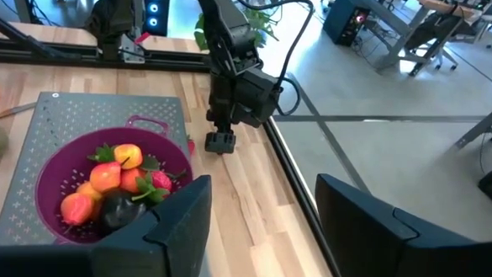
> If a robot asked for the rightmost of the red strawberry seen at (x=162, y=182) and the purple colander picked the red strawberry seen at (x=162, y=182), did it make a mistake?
No
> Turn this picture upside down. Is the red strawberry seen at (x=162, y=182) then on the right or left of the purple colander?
Left
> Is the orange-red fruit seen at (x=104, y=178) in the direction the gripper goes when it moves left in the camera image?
Yes
